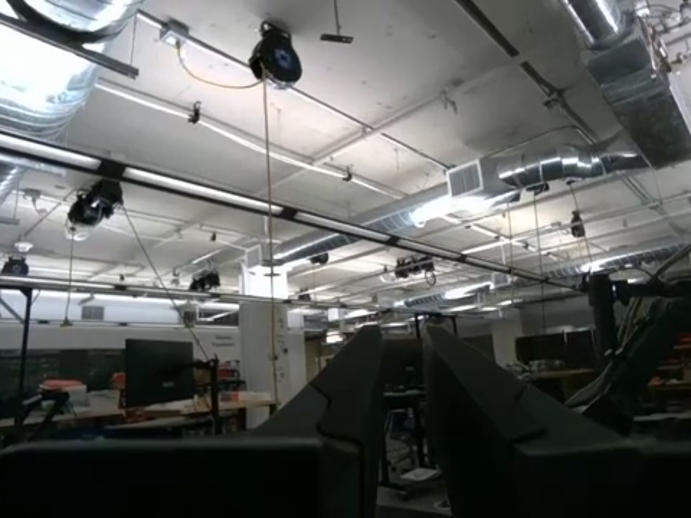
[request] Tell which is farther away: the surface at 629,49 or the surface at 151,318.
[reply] The surface at 151,318.
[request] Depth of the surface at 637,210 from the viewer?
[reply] 5.04 metres.
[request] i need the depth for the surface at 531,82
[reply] 3.09 metres.
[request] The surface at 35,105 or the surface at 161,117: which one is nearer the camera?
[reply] The surface at 35,105.
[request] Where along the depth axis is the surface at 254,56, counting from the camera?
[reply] 2.60 metres.
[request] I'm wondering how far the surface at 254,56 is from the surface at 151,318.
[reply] 3.93 metres.
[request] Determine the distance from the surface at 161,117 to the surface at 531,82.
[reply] 2.51 metres.
